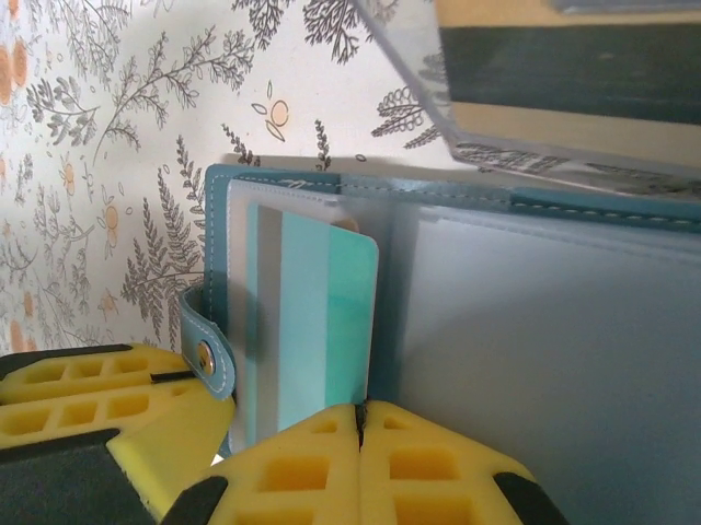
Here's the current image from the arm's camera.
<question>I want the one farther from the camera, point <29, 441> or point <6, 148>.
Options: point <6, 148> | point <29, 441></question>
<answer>point <6, 148></answer>
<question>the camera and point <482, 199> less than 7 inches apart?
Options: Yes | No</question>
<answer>Yes</answer>
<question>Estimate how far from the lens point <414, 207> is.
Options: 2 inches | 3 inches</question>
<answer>3 inches</answer>
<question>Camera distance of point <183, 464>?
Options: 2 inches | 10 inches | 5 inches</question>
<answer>5 inches</answer>
